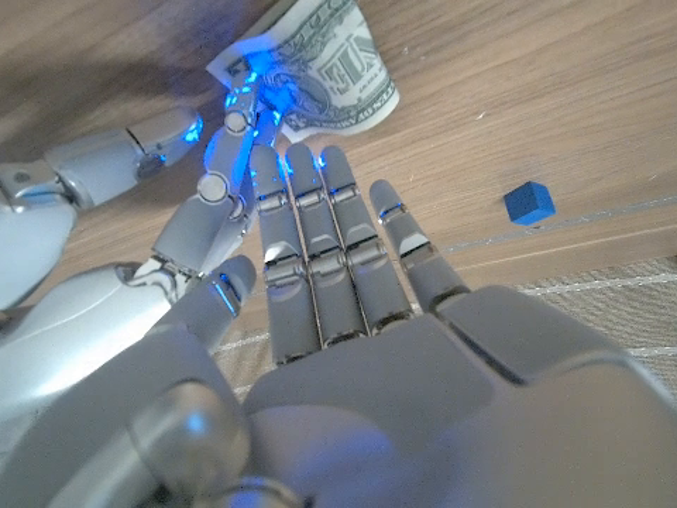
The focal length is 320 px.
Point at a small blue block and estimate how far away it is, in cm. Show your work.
Pixel: (529, 202)
Opposite edges: (520, 185), (537, 222)
Size in the image = √((537 − 520)² + (222 − 185)²) = 41 px
True size ≈ 3.4 cm
Depth = focal length × true size ÷ size in the image = 320 × 3.4 ÷ 41 = 26.5 cm
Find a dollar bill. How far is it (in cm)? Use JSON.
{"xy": [332, 71], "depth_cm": 15.0}
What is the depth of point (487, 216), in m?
0.324
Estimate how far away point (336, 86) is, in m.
0.155
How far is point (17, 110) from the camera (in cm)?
16.8
